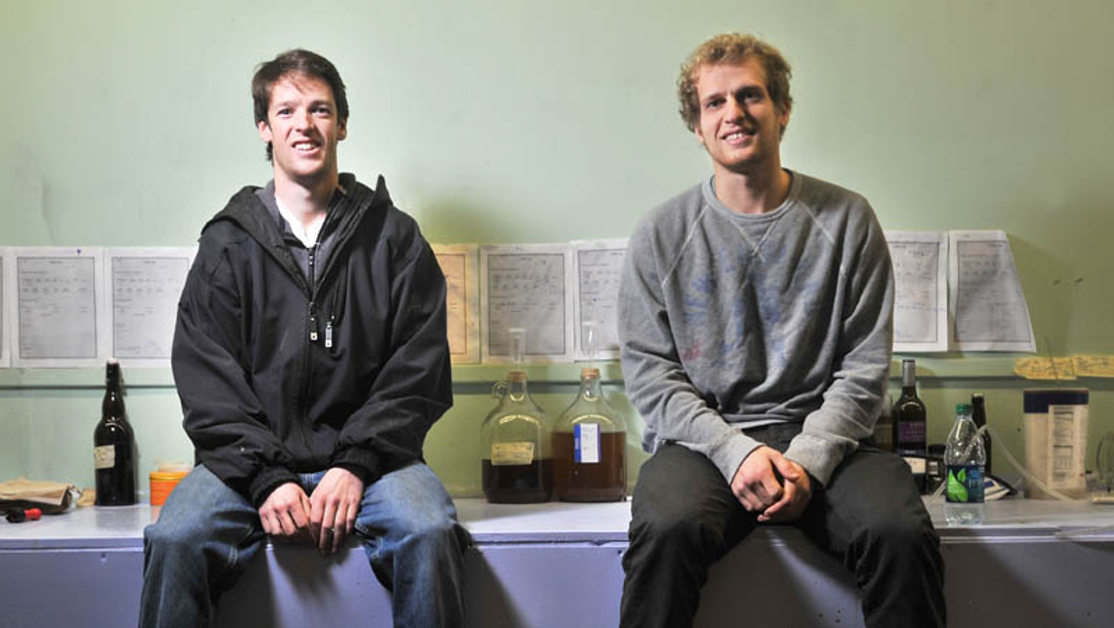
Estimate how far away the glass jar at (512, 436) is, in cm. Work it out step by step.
Opposite edges: (517, 370), (516, 503)
Actual span ~ 27.9 cm
Apparent span = sqrt((517 - 516)**2 + (503 - 370)**2) = 133 px
Focal length ~ 1010 px
Distance = focal length * actual span / apparent span = 1010 * 27.9 / 133 = 211.9 cm
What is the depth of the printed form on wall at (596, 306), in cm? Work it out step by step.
Opposite edges: (599, 240), (599, 359)
Actual span ~ 26.5 cm
Apparent span = 359 - 240 = 119 px
Distance = focal length * actual span / apparent span = 1010 * 26.5 / 119 = 224.9 cm
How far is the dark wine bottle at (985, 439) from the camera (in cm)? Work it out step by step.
Opposite edges: (975, 393), (989, 477)
Actual span ~ 18.4 cm
Apparent span = sqrt((989 - 975)**2 + (477 - 393)**2) = 85 px
Distance = focal length * actual span / apparent span = 1010 * 18.4 / 85 = 218.6 cm
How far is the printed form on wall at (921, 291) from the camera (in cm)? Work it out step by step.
Opposite edges: (916, 231), (918, 352)
Actual span ~ 26.7 cm
Apparent span = sqrt((918 - 916)**2 + (352 - 231)**2) = 121 px
Distance = focal length * actual span / apparent span = 1010 * 26.7 / 121 = 222.9 cm
